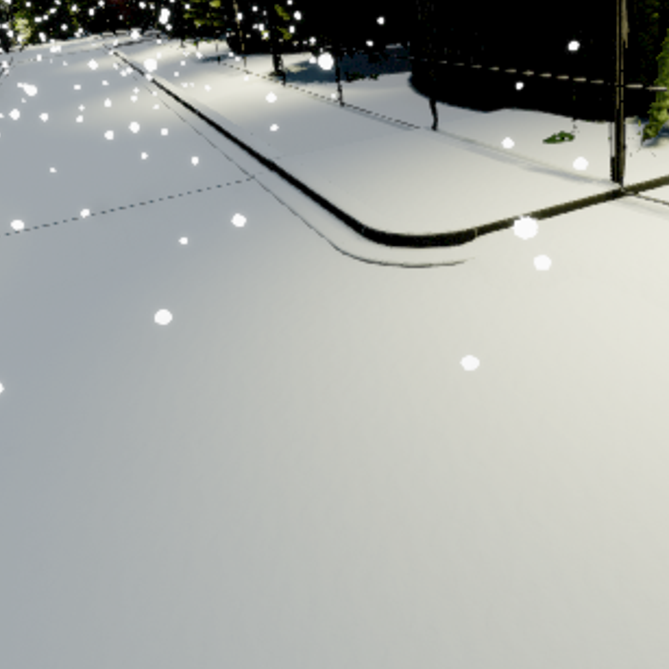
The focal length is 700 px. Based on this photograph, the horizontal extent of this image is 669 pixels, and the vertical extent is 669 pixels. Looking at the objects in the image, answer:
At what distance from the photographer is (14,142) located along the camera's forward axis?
19.6 metres

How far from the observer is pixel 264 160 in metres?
13.1

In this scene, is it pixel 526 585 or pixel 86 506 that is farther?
pixel 86 506

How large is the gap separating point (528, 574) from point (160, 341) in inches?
179

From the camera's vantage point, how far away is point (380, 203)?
9.70m

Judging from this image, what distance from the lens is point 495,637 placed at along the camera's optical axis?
3989mm

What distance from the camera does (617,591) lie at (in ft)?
13.6

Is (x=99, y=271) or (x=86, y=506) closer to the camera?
(x=86, y=506)

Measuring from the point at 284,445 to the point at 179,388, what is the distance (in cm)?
144

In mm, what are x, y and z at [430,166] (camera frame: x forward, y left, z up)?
(11005, -1538, 2743)

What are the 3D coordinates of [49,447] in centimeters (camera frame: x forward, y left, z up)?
(602, 241, -91)

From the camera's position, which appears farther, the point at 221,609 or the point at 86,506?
the point at 86,506

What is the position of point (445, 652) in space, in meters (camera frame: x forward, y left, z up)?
(3.95, -0.57, -1.62)

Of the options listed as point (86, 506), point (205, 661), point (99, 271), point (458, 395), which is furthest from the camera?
point (99, 271)

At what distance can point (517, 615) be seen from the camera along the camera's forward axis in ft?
13.4

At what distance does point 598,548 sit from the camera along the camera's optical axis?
4417 millimetres

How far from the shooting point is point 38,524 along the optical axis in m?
5.21

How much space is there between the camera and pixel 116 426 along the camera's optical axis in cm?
618

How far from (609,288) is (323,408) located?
3326 mm

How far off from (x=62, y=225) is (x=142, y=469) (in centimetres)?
743

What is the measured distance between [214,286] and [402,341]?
2809mm

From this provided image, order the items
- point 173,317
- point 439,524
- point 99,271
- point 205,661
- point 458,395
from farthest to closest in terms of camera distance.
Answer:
point 99,271 > point 173,317 > point 458,395 > point 439,524 > point 205,661

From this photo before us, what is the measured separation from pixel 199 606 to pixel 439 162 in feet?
27.7
